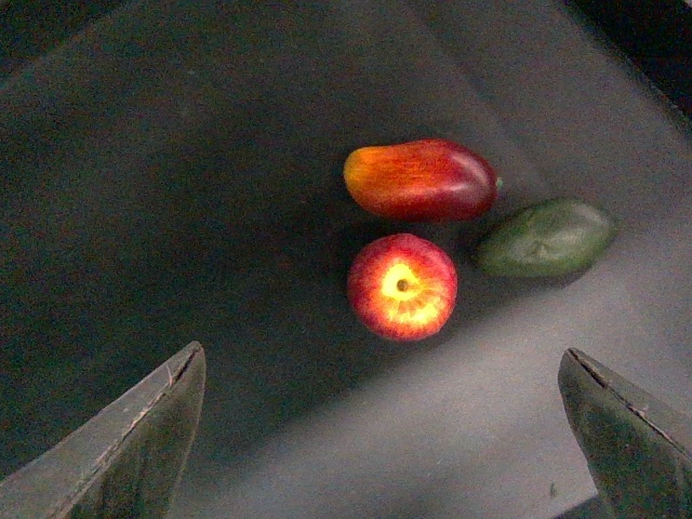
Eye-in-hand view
(1) How far into the scene is the spot at [621, 60], counting from the camera?
Solution: 14.8in
(2) distance camera the red apple
Solution: 11.3in
(3) what depth is the spot at [508, 212] at
Solution: 14.1in
(4) Does the photo show a dark green fruit?
Solution: yes
(5) Point to a red-orange oblong fruit.
Solution: [422, 178]
